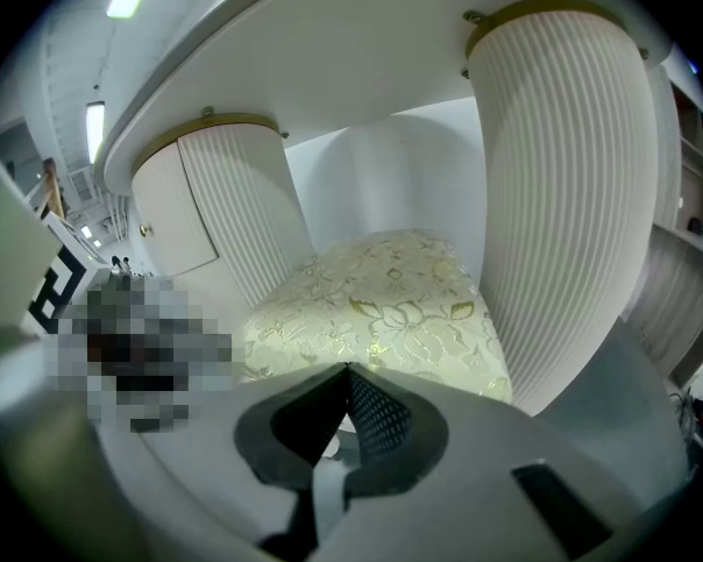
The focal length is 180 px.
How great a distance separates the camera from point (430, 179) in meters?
0.483

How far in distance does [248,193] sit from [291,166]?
0.457 meters

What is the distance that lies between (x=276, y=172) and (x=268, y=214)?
0.099 m

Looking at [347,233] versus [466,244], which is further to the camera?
[347,233]

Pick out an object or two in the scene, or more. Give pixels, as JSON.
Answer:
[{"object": "cushion", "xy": [389, 310]}]

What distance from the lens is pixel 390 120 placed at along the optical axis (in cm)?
42.5

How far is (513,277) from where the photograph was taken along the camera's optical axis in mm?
203

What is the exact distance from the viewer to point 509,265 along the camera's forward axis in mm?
207

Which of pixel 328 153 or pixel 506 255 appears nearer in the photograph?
pixel 506 255

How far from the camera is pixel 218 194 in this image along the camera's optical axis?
0.784 ft

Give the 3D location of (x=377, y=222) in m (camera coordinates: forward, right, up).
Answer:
(0.622, 0.096, 0.213)

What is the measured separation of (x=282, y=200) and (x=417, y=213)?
43.0 centimetres

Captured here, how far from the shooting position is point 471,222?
0.497 meters

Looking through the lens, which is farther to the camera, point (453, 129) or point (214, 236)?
point (453, 129)

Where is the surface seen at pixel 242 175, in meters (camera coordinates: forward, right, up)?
(0.256, -0.195, 0.190)

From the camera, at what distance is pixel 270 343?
0.139 meters

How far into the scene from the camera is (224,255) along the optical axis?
0.276 meters

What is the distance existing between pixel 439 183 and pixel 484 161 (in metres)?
0.158
